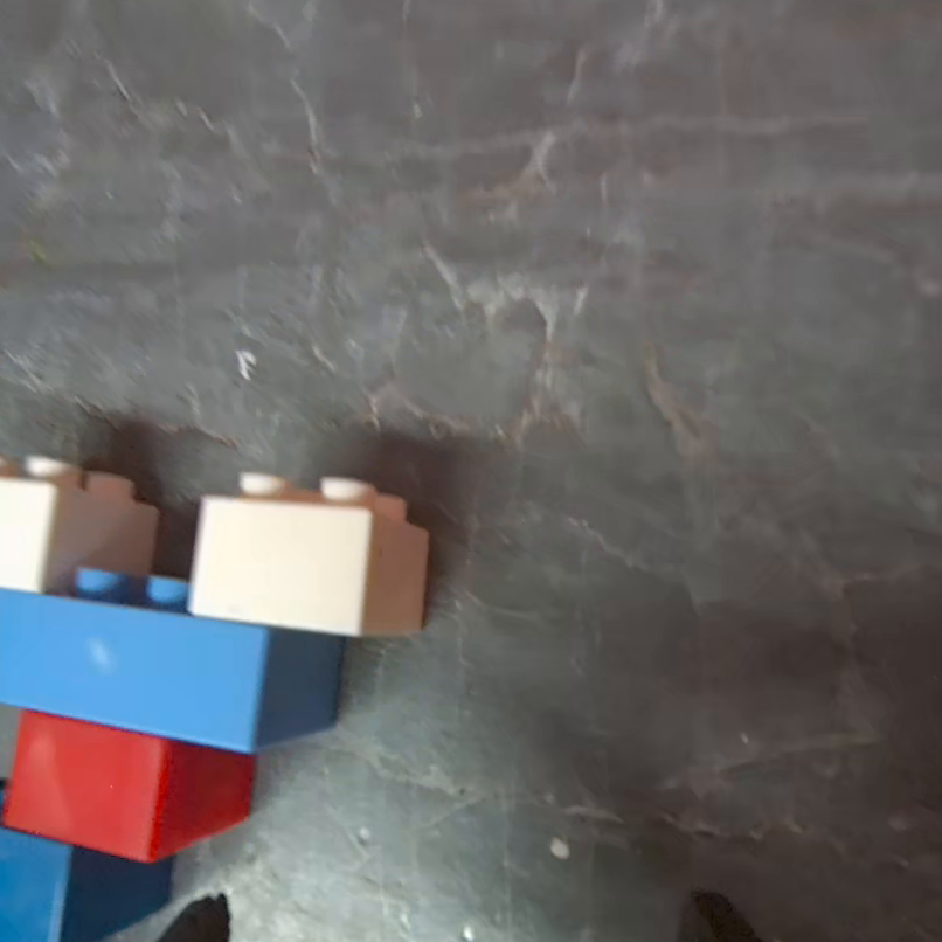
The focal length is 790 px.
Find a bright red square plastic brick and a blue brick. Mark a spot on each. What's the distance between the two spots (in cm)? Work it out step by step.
Bright red square plastic brick: pixel (118, 791), depth ≈ 13.4 cm
Blue brick: pixel (118, 659), depth ≈ 13.8 cm
Difference in the image plane ≈ 2.0 cm
Depth difference = 13.8 − 13.4 = 0.4 cm
Total distance = √(difference in the image plane² + depth difference²) = √(2.0² + 0.4²) = 2.0 cm
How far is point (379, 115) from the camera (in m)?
0.17
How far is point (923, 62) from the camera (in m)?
0.14
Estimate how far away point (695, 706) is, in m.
0.14
